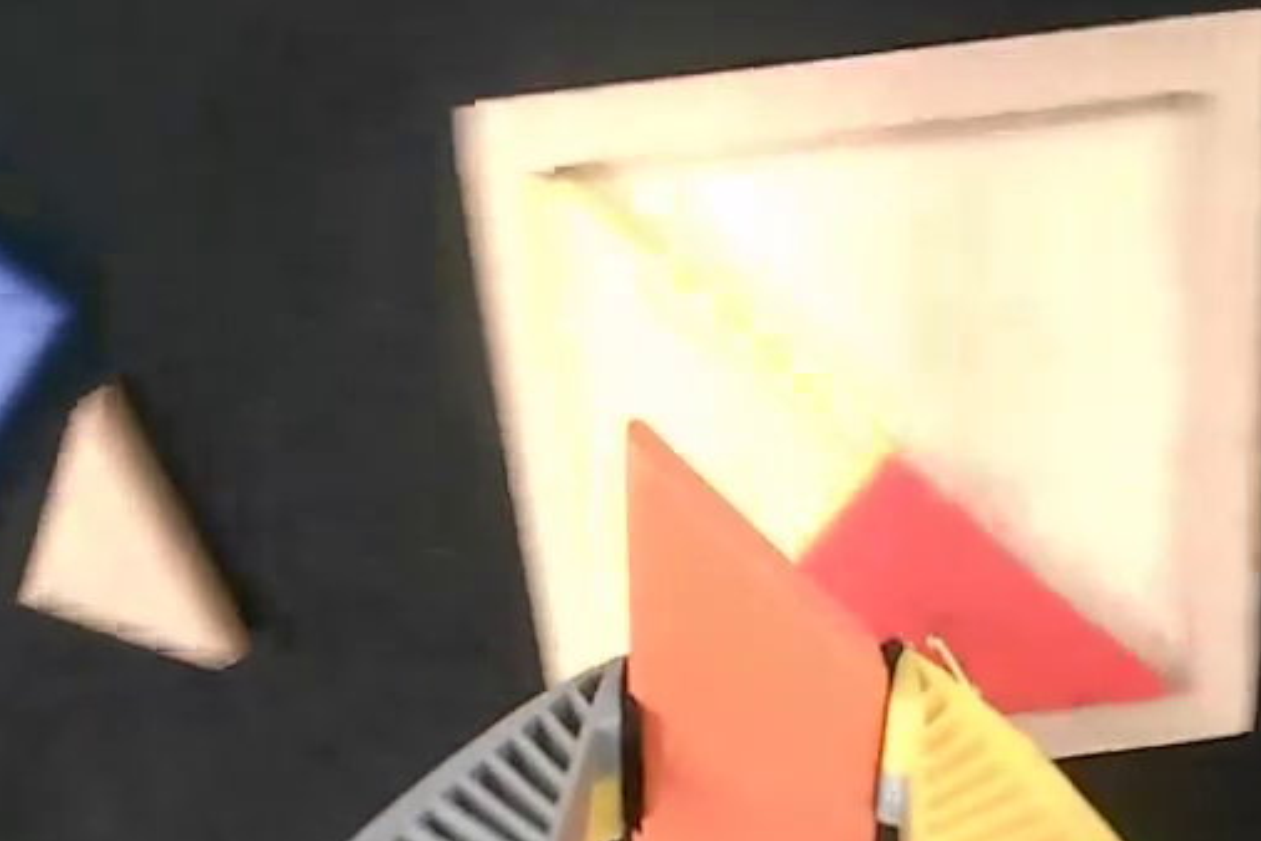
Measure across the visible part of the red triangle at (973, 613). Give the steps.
Real size ≈ 5.6 cm
Edges: (844, 508), (1087, 706)
Size in pixels = √((1087 − 844)² + (706 − 508)²) = 313 px
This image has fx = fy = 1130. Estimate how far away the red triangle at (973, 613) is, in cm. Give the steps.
Depth = focal length × real size ÷ size in pixels = 1130 × 5.6 ÷ 313 = 20.2 cm
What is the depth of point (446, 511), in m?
0.190
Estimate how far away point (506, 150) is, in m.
0.169
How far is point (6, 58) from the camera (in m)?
0.167
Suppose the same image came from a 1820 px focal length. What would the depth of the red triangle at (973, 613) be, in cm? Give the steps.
Depth = focal length × real size ÷ size in pixels = 1820 × 5.6 ÷ 313 = 32.6 cm
